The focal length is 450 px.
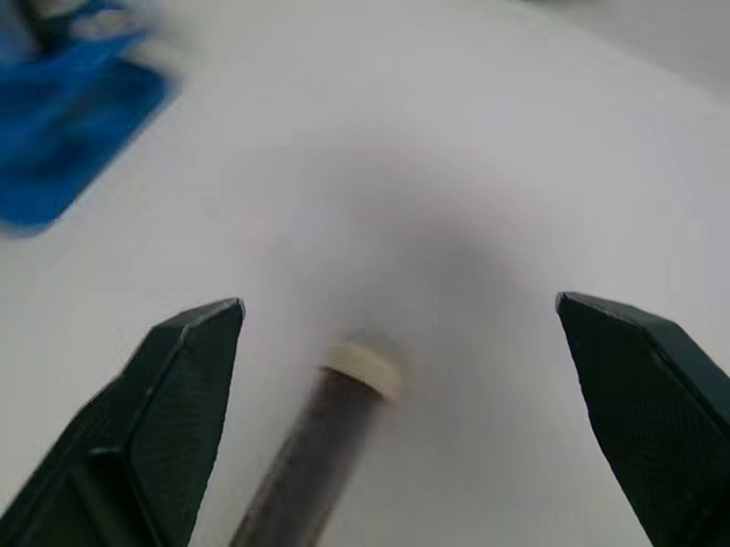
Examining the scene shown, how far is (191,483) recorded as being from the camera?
0.071 m

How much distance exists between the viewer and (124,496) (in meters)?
0.058

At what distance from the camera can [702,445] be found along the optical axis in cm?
6.0

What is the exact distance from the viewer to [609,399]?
0.081 metres

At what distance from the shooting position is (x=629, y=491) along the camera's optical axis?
7.5 cm

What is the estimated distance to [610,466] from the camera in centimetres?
8.0

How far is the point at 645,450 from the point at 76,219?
25.4 centimetres

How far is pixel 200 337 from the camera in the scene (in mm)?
77

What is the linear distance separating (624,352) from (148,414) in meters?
0.076

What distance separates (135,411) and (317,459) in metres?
0.108

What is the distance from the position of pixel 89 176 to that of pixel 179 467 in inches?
8.70

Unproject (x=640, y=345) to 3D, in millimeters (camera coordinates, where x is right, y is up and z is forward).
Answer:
(45, -12, 72)

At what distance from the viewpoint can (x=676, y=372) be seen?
0.213ft

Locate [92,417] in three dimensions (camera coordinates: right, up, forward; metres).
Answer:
(-0.036, -0.019, 0.059)

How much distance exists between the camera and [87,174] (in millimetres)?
235

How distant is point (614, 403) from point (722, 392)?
0.020 metres

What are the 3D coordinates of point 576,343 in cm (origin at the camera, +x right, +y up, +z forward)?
(4.5, -1.5, 9.2)
